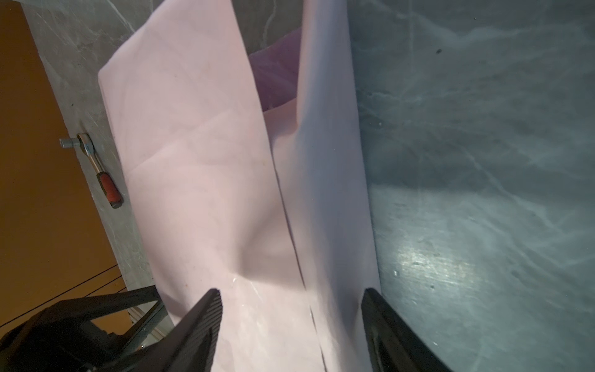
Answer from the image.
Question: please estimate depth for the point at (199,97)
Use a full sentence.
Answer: The point at (199,97) lies at roughly 0.083 metres from the camera.

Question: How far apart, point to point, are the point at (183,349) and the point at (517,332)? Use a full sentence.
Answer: Between the point at (183,349) and the point at (517,332), the distance is 0.168 metres.

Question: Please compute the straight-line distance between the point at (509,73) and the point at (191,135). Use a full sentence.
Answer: The Euclidean distance from the point at (509,73) to the point at (191,135) measures 0.141 metres.

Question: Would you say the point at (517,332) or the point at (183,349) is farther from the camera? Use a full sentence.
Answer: Depth comparison of the point at (517,332) and the point at (183,349): the farther is the point at (517,332).

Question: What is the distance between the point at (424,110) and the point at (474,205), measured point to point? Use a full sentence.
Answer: The point at (424,110) and the point at (474,205) sit about 0.054 metres from each other.

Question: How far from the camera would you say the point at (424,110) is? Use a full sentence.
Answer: In this image, the depth of the point at (424,110) is roughly 0.110 metres.

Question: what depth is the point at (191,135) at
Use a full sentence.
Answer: The depth of the point at (191,135) is 0.090 metres.

